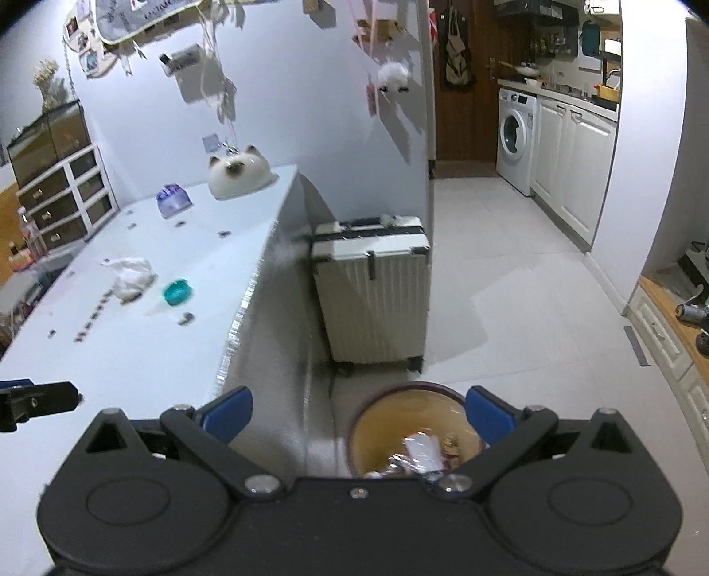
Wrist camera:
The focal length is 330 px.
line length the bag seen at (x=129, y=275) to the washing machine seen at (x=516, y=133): 2686 mm
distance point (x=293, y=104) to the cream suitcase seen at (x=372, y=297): 640 mm
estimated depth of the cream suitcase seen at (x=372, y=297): 1011 mm
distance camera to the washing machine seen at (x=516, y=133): 2140 mm
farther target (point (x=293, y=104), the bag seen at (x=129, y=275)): Point (x=293, y=104)
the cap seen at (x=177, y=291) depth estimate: 499 mm
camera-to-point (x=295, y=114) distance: 840 mm
